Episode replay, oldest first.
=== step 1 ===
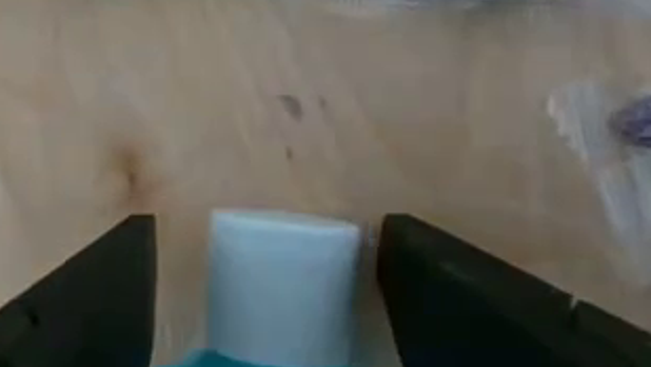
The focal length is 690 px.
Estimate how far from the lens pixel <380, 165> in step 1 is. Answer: ~109 mm
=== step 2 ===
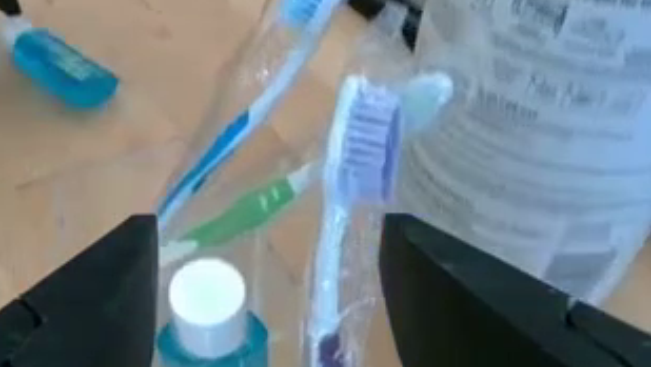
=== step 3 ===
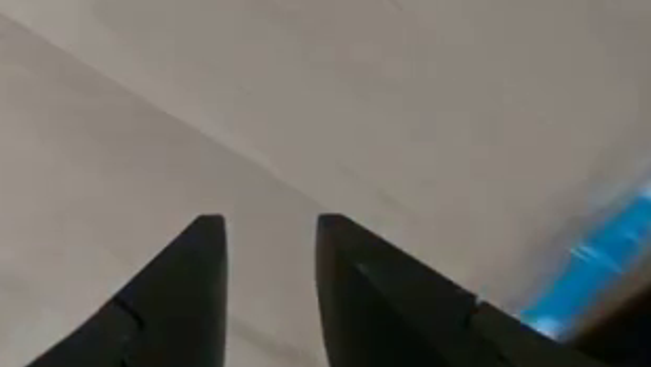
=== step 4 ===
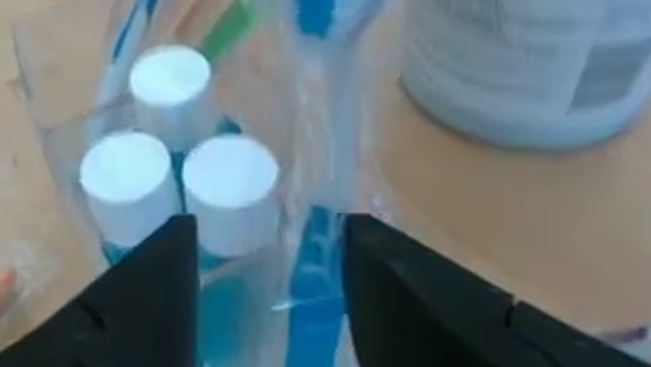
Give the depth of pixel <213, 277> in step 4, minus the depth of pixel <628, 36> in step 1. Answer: 56 mm
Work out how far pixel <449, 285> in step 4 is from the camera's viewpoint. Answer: ~83 mm
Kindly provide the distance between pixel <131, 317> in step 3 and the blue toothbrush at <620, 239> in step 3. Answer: ~200 mm
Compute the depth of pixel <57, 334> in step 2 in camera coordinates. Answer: ~64 mm
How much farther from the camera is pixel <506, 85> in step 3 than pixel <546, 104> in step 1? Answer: 96 mm
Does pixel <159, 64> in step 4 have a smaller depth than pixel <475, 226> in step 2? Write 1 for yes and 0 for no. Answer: 1
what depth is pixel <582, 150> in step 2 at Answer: ~233 mm
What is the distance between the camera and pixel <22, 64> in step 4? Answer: ~322 mm
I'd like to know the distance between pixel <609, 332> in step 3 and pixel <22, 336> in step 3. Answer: ~216 mm
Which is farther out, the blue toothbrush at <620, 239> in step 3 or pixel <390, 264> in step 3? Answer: The blue toothbrush at <620, 239> in step 3
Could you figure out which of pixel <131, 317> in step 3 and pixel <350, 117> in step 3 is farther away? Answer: Pixel <350, 117> in step 3
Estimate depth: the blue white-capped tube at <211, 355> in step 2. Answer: ~203 mm
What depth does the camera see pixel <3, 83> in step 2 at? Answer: ~394 mm
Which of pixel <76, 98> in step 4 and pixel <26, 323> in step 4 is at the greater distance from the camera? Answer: Pixel <76, 98> in step 4
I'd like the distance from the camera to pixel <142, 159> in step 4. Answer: ~160 mm
